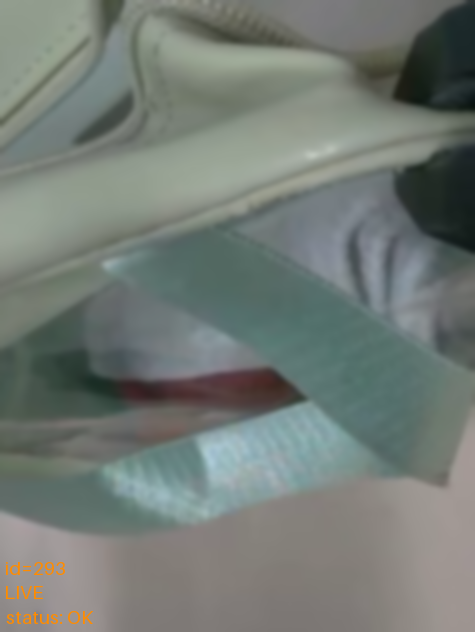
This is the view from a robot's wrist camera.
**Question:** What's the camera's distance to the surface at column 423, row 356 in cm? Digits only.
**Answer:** 14.2

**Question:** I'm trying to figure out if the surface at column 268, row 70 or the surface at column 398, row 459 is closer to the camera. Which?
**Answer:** surface at column 268, row 70

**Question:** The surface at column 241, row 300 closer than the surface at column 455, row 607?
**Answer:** Yes.

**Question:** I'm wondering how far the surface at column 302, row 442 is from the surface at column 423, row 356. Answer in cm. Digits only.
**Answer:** 4.8

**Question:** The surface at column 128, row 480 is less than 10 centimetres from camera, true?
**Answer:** No.

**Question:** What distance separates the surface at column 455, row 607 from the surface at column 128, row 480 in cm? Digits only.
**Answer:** 10.6

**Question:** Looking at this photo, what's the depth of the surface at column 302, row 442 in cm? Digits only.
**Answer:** 18.2

